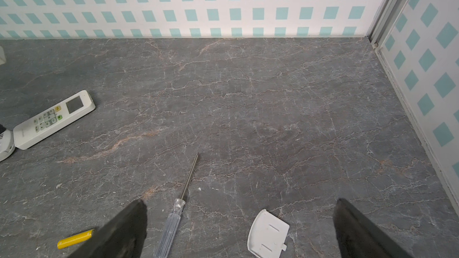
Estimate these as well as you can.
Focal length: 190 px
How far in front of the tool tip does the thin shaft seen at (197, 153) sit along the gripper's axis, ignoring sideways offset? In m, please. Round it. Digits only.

0.20

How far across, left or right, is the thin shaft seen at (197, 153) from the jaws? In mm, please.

left by 68

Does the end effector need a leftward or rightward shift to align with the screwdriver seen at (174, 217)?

left

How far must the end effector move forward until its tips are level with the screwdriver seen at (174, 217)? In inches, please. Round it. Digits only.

4

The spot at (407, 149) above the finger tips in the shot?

yes

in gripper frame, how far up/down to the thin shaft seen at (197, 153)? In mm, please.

down by 129

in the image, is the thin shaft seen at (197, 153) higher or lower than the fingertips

higher

